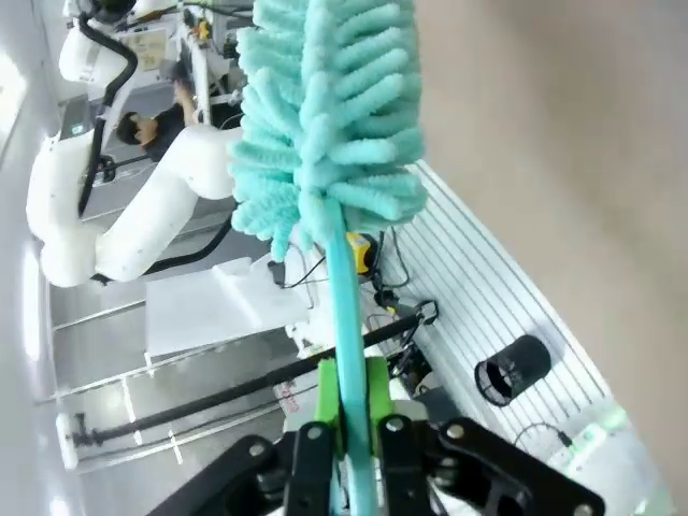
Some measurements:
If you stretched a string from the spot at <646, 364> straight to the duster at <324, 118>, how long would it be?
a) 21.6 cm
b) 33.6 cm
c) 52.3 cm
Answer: b
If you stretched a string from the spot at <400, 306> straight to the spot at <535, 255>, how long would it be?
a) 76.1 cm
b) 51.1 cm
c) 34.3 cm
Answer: b
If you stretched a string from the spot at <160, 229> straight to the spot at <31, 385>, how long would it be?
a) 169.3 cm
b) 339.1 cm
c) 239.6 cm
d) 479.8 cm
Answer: c
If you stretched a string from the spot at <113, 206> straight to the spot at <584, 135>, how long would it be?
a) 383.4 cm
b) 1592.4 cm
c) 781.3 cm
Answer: a
